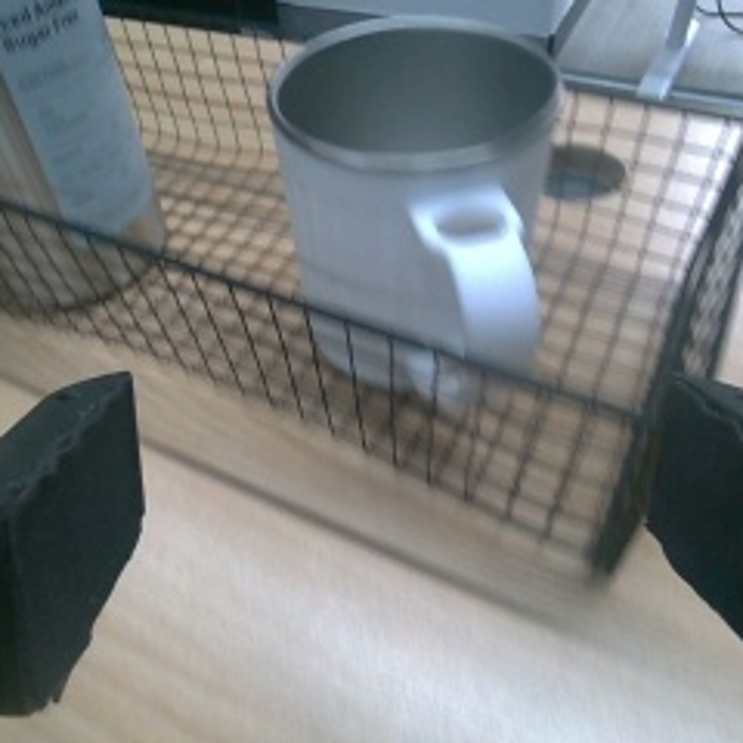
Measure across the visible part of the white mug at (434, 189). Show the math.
Real size ~ 7.7 cm
Opposite edges: (282, 176), (538, 199)
Size in the image = sqrt((538 - 282)**2 + (199 - 176)**2) = 257 px
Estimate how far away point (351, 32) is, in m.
0.23
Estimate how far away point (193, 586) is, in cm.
21.4
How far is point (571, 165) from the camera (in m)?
0.34
